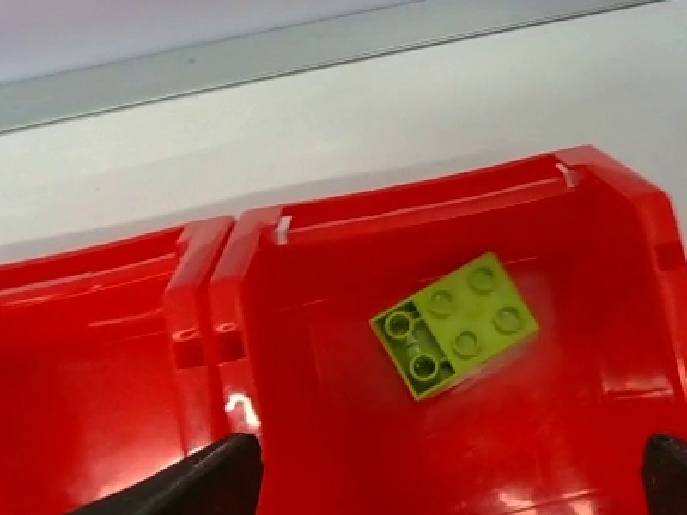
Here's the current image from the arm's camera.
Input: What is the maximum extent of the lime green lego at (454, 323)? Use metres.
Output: About 0.047 metres.
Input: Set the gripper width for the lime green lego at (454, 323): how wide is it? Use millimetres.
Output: About 32 millimetres.
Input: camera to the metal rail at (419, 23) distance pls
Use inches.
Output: About 10.9 inches.
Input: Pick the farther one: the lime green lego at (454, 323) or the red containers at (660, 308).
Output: The lime green lego.
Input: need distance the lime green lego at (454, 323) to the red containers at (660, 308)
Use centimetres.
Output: About 7.3 centimetres.
